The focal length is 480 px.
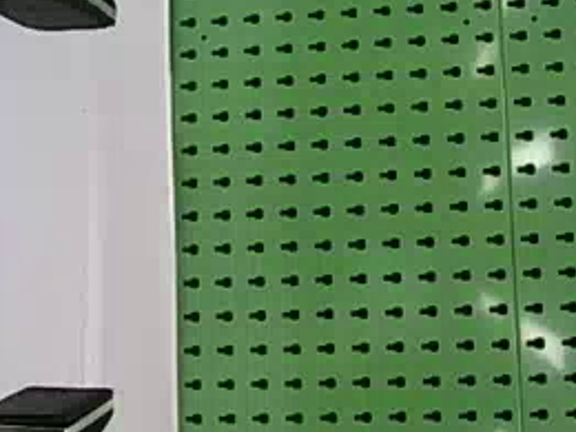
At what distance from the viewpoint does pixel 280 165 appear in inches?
28.12

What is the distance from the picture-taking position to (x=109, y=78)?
0.593 m

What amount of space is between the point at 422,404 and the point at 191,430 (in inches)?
13.17

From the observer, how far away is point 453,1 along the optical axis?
67.6 centimetres

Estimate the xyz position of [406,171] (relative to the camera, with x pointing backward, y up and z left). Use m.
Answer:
(-0.679, 0.064, -0.173)

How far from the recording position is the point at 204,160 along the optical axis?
73.5cm

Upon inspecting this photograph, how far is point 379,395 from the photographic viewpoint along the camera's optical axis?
670mm

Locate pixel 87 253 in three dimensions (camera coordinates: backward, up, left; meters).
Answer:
(-0.549, -0.041, 0.215)

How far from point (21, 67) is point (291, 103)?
0.350m

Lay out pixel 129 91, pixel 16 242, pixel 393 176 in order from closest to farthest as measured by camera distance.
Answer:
pixel 16 242, pixel 129 91, pixel 393 176

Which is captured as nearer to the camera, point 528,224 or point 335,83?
point 528,224

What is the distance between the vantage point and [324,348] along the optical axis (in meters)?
0.694

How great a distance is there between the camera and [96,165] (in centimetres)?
56.4

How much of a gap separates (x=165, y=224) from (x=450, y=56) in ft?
1.577

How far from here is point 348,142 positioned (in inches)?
27.53

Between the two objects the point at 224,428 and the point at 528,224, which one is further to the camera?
the point at 224,428

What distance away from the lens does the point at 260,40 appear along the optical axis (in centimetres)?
72.8

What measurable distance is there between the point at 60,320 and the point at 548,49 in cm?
71.4

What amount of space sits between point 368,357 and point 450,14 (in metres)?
0.516

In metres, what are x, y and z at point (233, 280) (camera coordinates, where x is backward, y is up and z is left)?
(-0.719, -0.094, 0.077)

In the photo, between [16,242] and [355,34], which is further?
[355,34]

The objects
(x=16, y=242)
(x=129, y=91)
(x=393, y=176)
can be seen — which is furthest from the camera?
(x=393, y=176)

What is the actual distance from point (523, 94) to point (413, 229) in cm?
25.4
